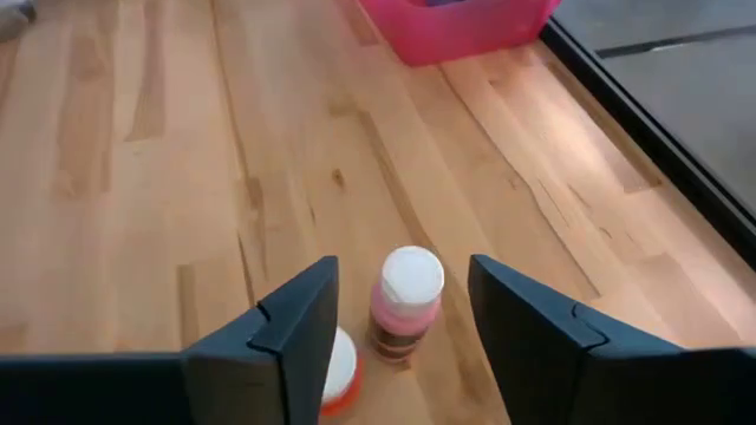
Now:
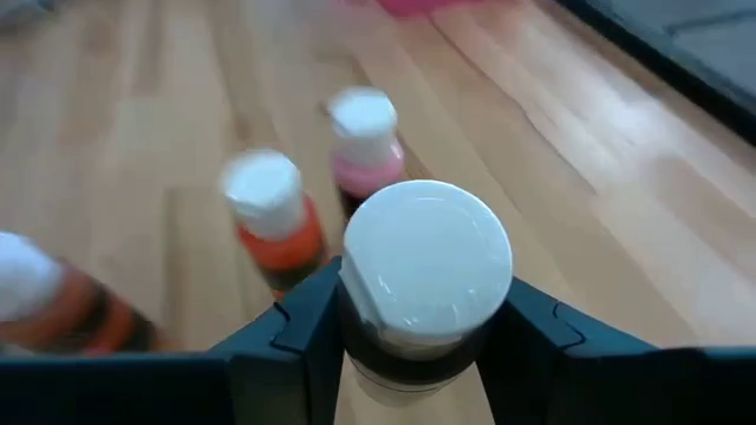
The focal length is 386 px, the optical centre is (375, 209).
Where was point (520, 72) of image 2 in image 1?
[529, 146]
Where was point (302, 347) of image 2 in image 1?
on the gripper
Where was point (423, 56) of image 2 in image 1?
[436, 117]
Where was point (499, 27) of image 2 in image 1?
[509, 88]
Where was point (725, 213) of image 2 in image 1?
[708, 320]
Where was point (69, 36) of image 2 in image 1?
[50, 52]
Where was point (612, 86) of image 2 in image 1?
[614, 170]
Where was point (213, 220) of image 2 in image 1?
[230, 305]
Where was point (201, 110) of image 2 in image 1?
[208, 166]
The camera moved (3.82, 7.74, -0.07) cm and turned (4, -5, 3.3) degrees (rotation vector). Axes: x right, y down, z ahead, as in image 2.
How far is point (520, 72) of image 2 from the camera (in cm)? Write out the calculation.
In image 1: (529, 146)
Lens distortion: small
Without the rotation = (529, 146) rotated by (-4, 5, -3.3) degrees = (564, 162)
Disparity in y = 162 - 72 = 90 px
Pixels from centre = 162 - 209 = -47 px
Depth = (focal length * move down - pixels from centre * move ahead) / disparity = (386 * 7.74 - (-47) * (-0.07)) / 90 = (2987.64 - 3.29) / 90 = 2984.35 / 90 = 33.2 cm
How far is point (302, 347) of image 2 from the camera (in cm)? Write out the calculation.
In image 1: it moves with the camera, so can't triangulate
Depth by eye: about 6.0 cm
